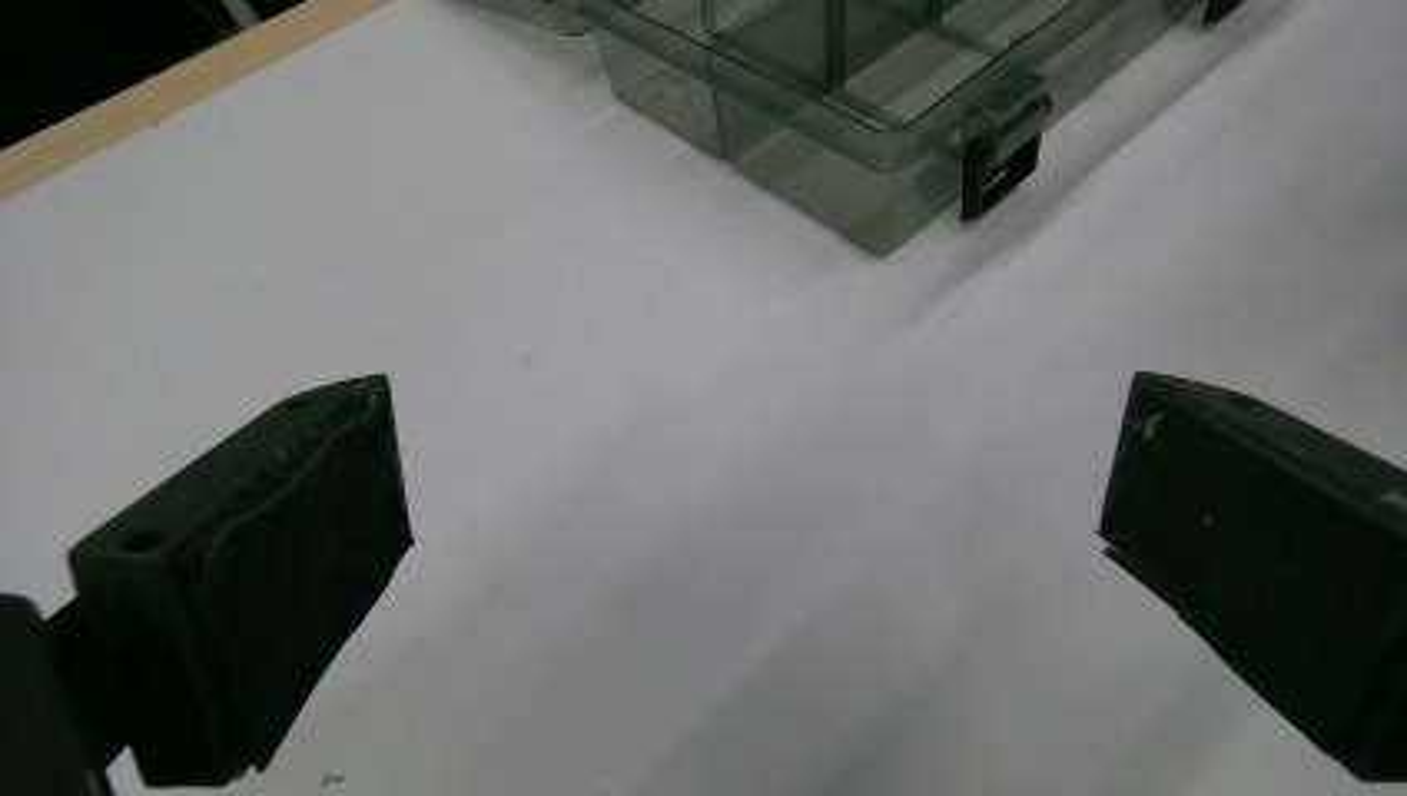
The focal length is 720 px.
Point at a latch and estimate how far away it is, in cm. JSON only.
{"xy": [1003, 124], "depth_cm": 17.4}
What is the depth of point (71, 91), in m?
1.31
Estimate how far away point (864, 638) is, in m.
0.14
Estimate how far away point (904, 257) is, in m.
0.20
